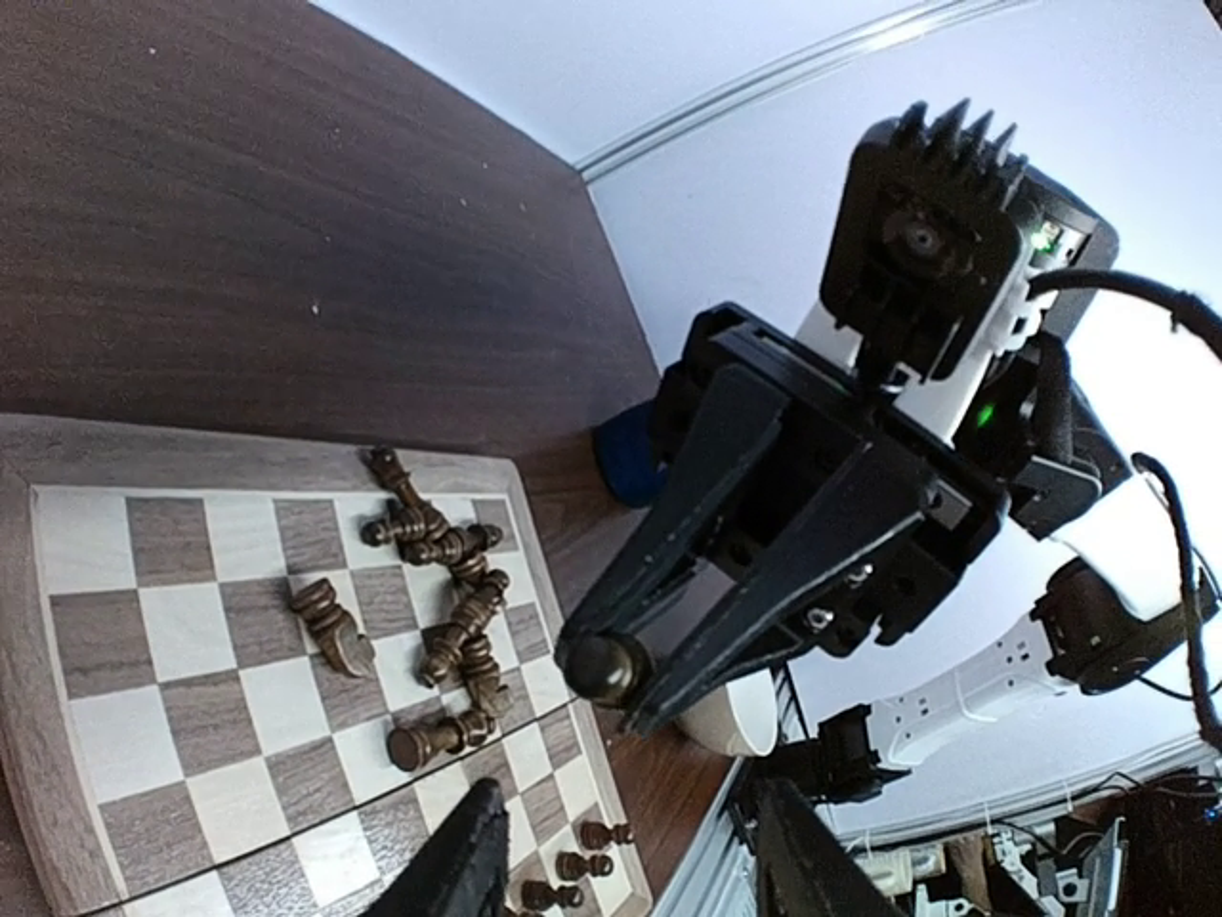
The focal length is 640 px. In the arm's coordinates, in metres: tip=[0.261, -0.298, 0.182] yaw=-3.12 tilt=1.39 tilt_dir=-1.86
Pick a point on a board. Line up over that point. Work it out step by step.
Board: at (239, 788)
Spot straight below the gripper: (219, 829)
Error right in the picture ≈ 0.003 m
Error up in the picture ≈ 0.016 m
Picture right, in the arm's axes = (cos(yaw), sin(yaw)) = (cos(-3.12), sin(-3.12)) = (-1.000, -0.022)
Picture up, in the arm's axes = (-sin(yaw), cos(yaw)) = (0.022, -1.000)
Move = error right · picture right + error up · picture up = 0.003 · (-1.000, -0.022) + 0.016 · (0.022, -1.000) = (-0.003, -0.016) m
New position = tip + move = (0.261, -0.298) + (-0.003, -0.016) = (0.258, -0.314) m
Length of the move = √((-0.003)² + (-0.016)²) = 0.016 m
Already lined up (within 0.02 m)? 0.016 < 0.02, so yes
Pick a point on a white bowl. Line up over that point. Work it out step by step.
White bowl: at (732, 721)
Spot straight below the gripper: (219, 829)
Error right in the picture ≈ 0.320 m
Error up in the picture ≈ 0.158 m
Picture right, in the arm's axes = (cos(yaw), sin(yaw)) = (cos(-3.12), sin(-3.12)) = (-1.000, -0.022)
Picture up, in the arm's axes = (-sin(yaw), cos(yaw)) = (0.022, -1.000)
Move = error right · picture right + error up · picture up = 0.320 · (-1.000, -0.022) + 0.158 · (0.022, -1.000) = (-0.317, -0.165) m
New position = tip + move = (0.261, -0.298) + (-0.317, -0.165) = (-0.056, -0.463) m
Length of the move = √((-0.317)² + (-0.165)²) = 0.357 m
Already lined up (within 0.02 m)? 0.357 ≥ 0.02, so no
